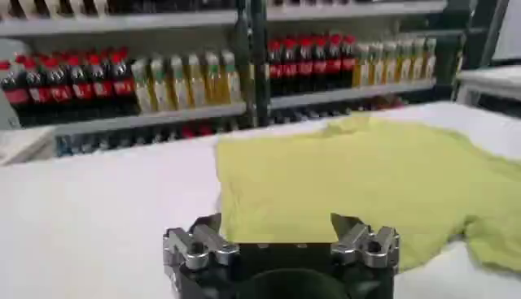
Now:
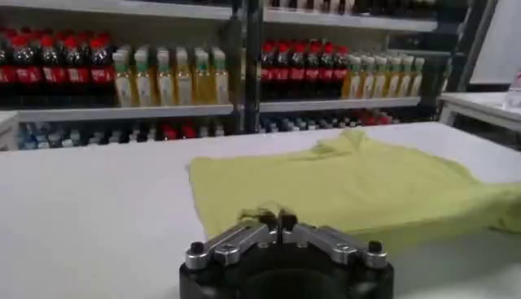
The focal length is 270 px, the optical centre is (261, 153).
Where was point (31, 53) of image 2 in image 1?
[62, 73]
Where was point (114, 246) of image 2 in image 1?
[142, 228]
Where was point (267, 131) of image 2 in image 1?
[281, 123]
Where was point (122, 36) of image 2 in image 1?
[139, 49]
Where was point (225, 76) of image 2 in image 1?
[236, 77]
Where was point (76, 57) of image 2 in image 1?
[100, 73]
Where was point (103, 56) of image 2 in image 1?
[123, 69]
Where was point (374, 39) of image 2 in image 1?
[383, 25]
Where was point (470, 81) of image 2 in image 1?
[494, 57]
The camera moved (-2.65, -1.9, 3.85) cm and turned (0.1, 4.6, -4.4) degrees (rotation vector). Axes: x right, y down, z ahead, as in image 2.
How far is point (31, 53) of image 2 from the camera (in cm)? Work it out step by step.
Match in image 1: (62, 73)
Lens distortion: small
Without the rotation = (62, 73) rotated by (-0.1, -4.6, 4.4) degrees = (34, 51)
Disparity in x = 34 - 31 = 3 px, too small to triangulate
Depth ≈ 87.7 cm
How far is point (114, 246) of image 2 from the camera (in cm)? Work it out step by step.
Match in image 1: (142, 228)
Lens distortion: small
Without the rotation = (142, 228) rotated by (-0.1, -4.6, 4.4) degrees = (109, 221)
Disparity in y = 221 - 246 = -25 px
Pixels from centre = 221 - 153 = 68 px
Depth = (focal length * move down - pixels from centre * move ahead) / disparity = (270 * (-1.9) - 68 * 3.85) / (-25) = (-513 - 261.8) / (-25) = -774.8 / (-25) = 31.0 cm
